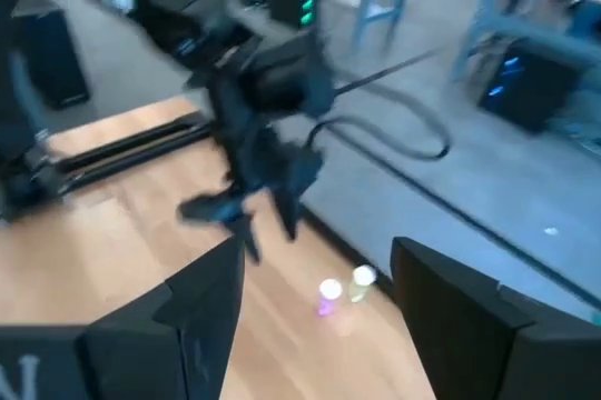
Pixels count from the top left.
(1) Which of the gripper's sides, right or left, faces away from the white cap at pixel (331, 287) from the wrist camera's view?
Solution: left
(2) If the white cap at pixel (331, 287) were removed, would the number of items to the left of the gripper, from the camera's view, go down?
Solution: no
